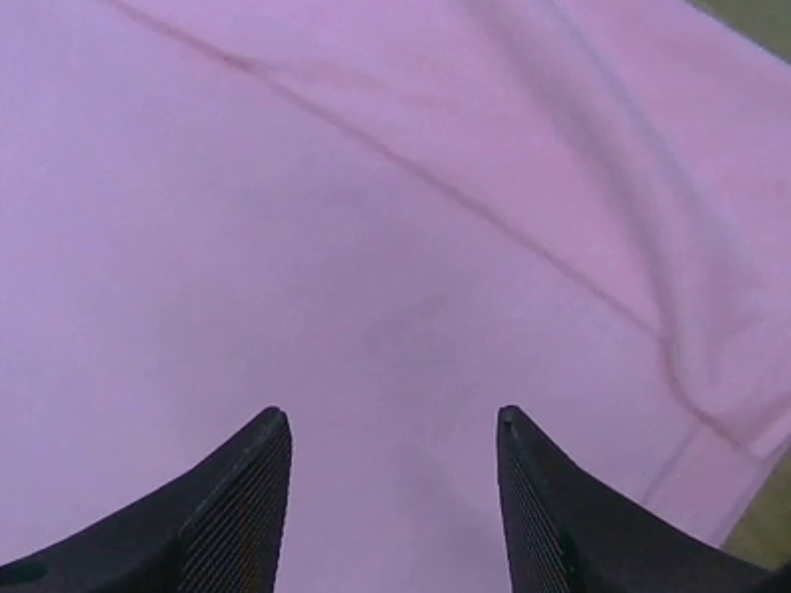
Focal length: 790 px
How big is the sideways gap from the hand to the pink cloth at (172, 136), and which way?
left 7.2 cm
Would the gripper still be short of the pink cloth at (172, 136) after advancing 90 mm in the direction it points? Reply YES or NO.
YES
